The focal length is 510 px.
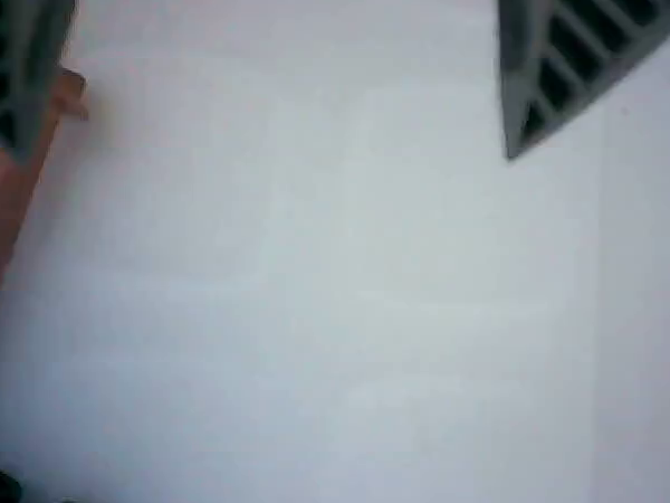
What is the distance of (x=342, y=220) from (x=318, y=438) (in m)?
0.11

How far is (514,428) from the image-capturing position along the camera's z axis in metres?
0.26

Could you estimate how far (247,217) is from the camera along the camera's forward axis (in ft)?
0.80

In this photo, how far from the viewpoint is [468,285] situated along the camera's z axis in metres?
0.25

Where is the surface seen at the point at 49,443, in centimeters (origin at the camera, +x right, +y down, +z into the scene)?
(-14.1, 9.5, 24.8)

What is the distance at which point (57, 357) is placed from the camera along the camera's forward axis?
24.6cm

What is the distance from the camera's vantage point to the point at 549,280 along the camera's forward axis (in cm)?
25.2

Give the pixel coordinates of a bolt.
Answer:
(12, 216)

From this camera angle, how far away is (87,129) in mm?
238

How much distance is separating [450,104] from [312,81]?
0.07 m

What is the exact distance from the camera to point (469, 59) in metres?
0.24

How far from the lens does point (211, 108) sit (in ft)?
0.79

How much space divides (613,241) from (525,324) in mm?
58

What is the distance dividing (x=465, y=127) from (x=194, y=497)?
224 millimetres

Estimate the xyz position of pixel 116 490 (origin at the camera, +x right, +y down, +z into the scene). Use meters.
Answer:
(-0.109, 0.119, 0.251)
